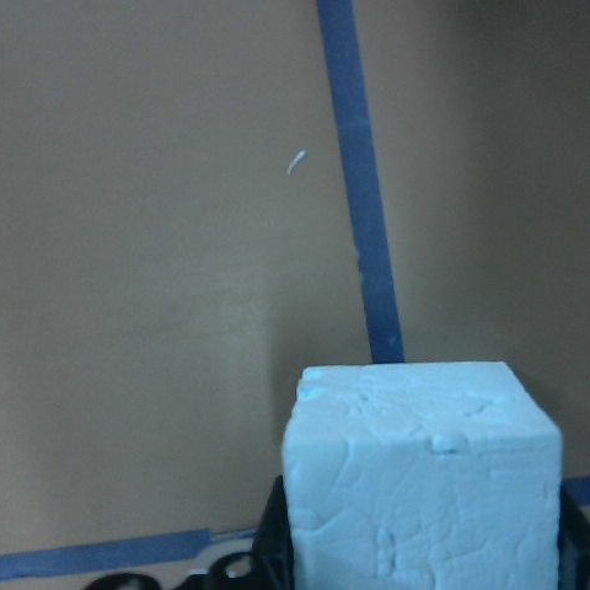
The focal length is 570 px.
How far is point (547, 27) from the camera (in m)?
0.160
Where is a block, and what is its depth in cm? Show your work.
Position in the image: (423, 467)
Edge pixels: (284, 476), (559, 476)
Apparent size = 559 - 284 = 275 px
Physical size ~ 5.8 cm
Distance = focal length * physical size / apparent size = 570 * 5.8 / 275 = 12.0 cm
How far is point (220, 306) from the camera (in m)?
0.173
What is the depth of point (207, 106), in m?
0.164
